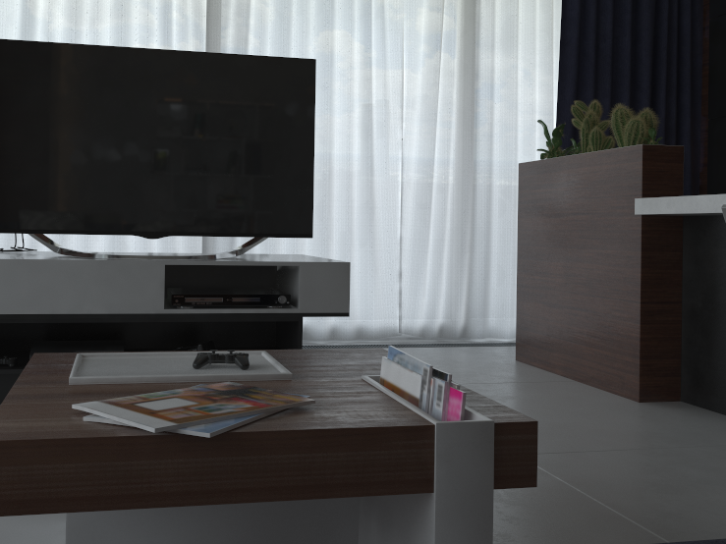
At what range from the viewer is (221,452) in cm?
122

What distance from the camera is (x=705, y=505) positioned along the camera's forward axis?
210 cm

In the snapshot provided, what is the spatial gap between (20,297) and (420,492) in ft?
6.72

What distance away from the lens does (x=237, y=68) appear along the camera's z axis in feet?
10.7

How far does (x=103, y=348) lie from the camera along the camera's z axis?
9.99 feet

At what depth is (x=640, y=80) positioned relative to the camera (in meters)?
5.18

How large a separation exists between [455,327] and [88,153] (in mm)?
2507

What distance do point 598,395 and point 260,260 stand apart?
4.63 feet

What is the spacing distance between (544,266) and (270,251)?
4.84 feet

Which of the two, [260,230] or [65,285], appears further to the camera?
[260,230]

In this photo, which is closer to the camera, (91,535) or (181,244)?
(91,535)

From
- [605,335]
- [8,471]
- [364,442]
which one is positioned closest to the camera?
[8,471]

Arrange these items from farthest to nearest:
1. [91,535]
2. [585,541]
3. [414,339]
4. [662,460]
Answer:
1. [414,339]
2. [662,460]
3. [585,541]
4. [91,535]

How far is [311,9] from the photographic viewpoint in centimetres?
472

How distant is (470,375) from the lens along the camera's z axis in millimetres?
3829

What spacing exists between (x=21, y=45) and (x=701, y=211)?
244 cm

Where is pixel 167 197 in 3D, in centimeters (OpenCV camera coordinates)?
(-74, -28, 322)

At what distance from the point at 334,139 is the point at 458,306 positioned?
46.3 inches

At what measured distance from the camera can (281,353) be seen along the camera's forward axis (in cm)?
198

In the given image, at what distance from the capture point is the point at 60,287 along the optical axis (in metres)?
2.94

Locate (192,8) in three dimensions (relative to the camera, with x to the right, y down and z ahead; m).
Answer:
(-0.92, -1.41, 4.54)

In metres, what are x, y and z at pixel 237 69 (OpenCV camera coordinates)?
(-0.48, -0.78, 3.27)

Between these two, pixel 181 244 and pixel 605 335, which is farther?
pixel 181 244
